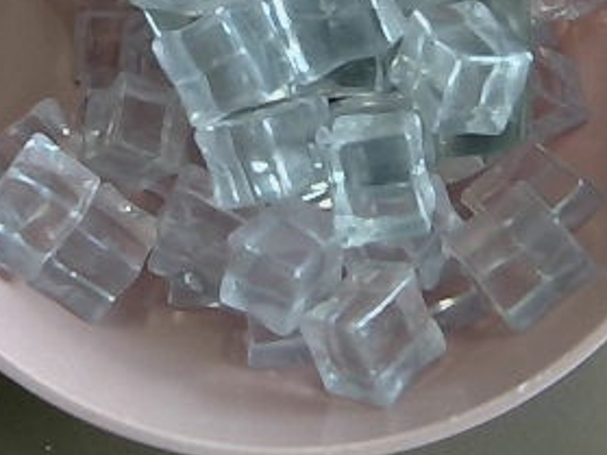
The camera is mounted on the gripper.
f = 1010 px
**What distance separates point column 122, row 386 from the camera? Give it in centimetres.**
22.4 cm.

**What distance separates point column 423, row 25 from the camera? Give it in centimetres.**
21.8 cm.

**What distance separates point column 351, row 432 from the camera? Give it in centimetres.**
21.6 cm.

